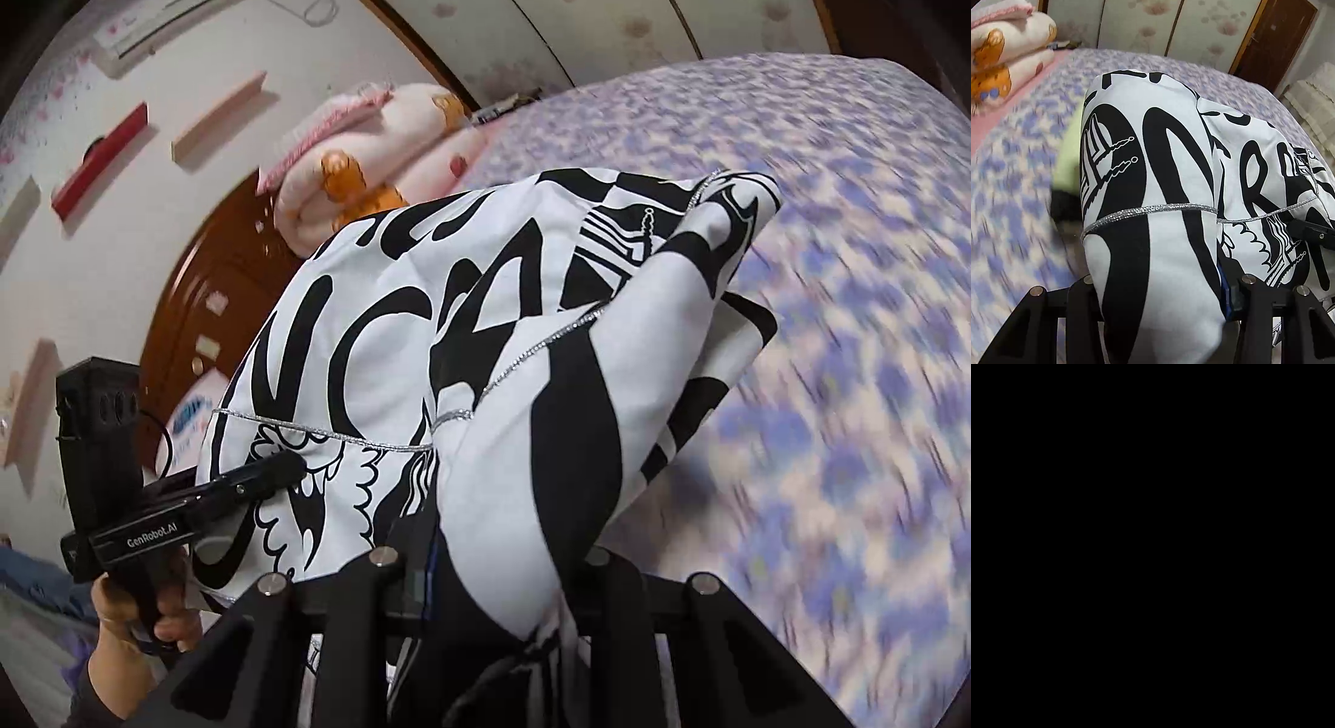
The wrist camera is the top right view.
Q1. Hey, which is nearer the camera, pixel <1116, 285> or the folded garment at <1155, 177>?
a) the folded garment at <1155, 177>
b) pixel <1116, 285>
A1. b

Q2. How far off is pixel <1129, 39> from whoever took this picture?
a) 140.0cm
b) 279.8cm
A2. a

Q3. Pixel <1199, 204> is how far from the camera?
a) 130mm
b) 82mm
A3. b

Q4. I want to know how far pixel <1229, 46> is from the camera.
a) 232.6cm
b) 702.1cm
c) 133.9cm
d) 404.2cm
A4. c

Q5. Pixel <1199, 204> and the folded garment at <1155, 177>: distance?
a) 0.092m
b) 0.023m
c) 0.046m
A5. b

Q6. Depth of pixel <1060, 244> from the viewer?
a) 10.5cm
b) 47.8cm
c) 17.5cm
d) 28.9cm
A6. d

